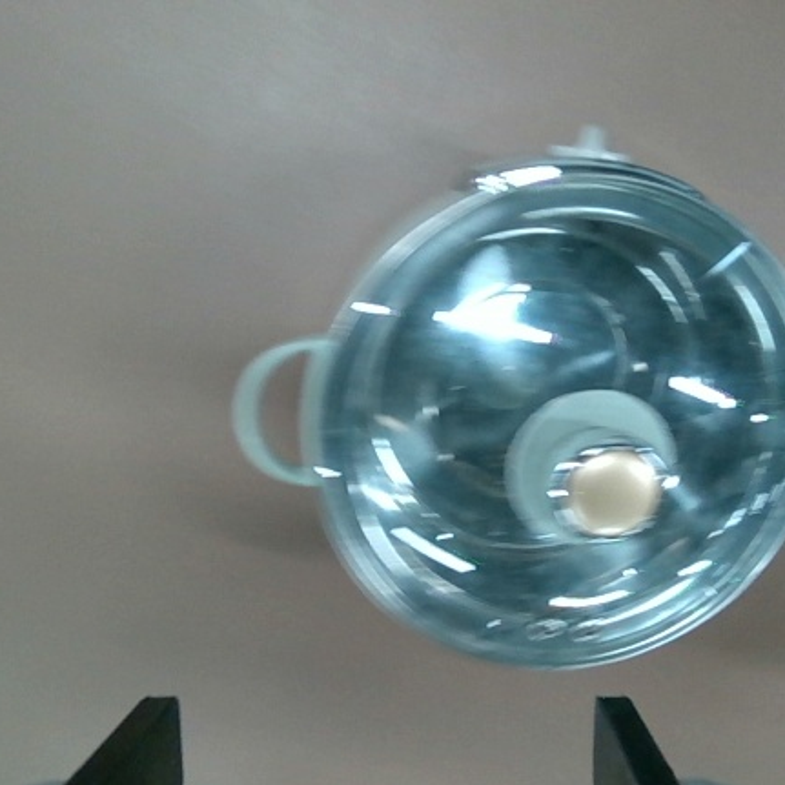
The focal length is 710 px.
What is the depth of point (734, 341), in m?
0.340
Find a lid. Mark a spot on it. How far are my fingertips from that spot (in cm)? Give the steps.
Where the fingertips would meet: pixel (389, 712), depth ≈ 16.4 cm
Lid: pixel (570, 408), depth ≈ 28.8 cm
Forward = object depth - fingertip depth = 28.8 - 16.4 = 12.4 cm
Right of the fingertips ≈ 6.6 cm
Down from the fingertips ≈ -7.7 cm
Total distance = √(forward² + right² + down²) = √(12.4² + 6.6² + (-7.7)²) = 16.0 cm
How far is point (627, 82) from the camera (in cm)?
40.5
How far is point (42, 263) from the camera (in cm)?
41.1
